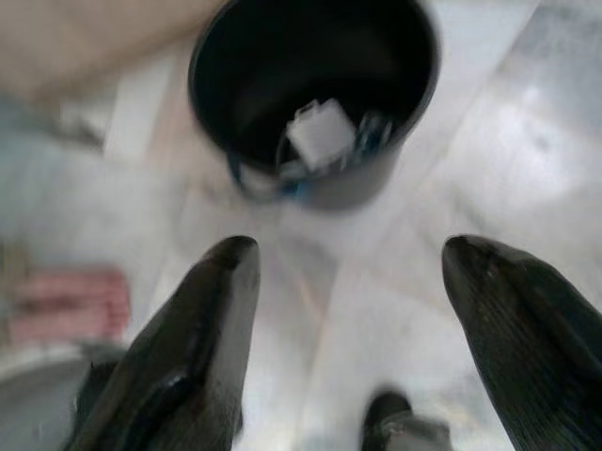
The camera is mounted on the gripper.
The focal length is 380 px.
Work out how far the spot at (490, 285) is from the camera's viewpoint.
7.7 cm
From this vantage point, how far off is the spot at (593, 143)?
63.3 cm
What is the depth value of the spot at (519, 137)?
65.6 cm
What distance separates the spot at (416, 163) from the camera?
67.9 cm
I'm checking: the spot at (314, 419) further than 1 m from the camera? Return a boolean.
false
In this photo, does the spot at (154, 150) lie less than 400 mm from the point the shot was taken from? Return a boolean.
false
